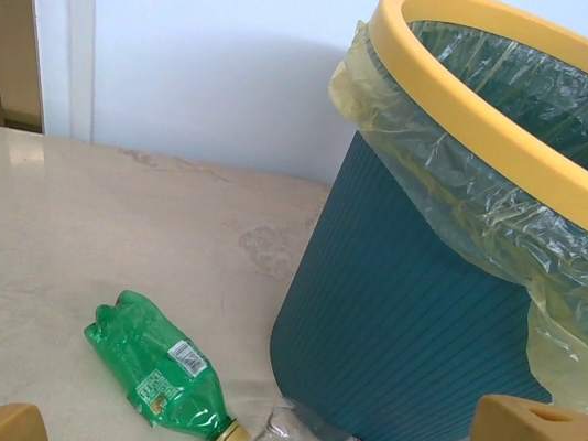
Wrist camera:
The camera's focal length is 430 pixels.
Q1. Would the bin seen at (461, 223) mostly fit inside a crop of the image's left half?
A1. no

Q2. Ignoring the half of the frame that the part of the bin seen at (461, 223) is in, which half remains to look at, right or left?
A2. left

